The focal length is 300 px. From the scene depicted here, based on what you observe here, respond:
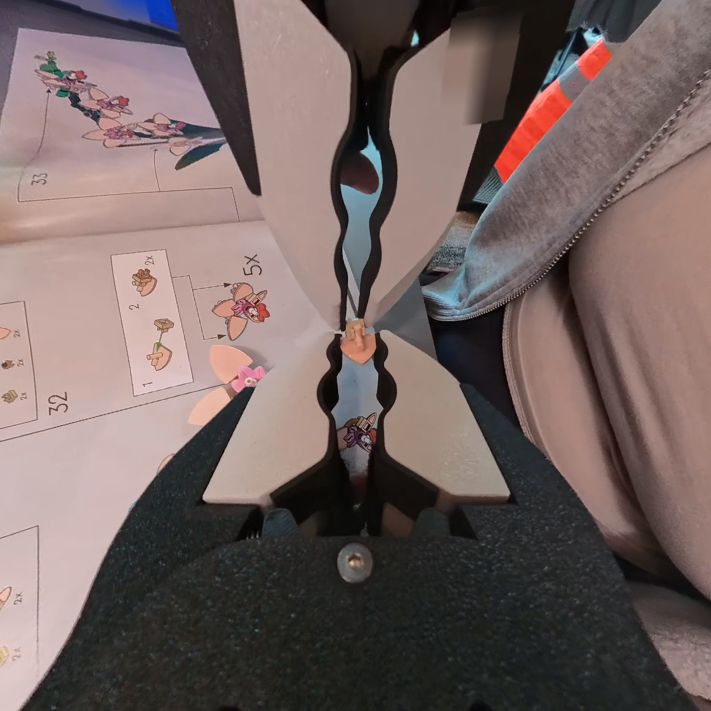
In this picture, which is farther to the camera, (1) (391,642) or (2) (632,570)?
(2) (632,570)

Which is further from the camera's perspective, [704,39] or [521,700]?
[704,39]

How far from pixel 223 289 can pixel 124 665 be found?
0.495 ft

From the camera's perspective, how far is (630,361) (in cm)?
14.4

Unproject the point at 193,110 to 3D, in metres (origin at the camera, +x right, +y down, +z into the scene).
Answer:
(-0.115, -0.174, 0.213)

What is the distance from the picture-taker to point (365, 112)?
0.327 feet

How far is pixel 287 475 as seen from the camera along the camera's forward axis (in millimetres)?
68

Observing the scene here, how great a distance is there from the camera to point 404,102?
78mm

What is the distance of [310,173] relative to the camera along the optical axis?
0.085m

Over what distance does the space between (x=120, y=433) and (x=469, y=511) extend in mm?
140

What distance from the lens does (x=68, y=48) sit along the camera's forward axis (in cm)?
21.0

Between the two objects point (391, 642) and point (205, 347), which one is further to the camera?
point (205, 347)

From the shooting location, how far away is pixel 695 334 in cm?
12.4

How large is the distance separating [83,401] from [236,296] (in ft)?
0.267

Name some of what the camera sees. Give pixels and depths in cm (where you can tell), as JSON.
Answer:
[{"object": "orange cone", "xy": [546, 111], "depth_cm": 104.8}, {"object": "partly built flower", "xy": [234, 374], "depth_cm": 13.8}, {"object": "open instruction booklet", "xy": [96, 346], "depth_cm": 13.8}, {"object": "blue bin", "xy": [154, 11]}]

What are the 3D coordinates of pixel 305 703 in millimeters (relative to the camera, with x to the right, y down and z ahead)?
(-6, 43, 37)

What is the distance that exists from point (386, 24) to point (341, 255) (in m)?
0.062

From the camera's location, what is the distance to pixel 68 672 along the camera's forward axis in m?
0.042
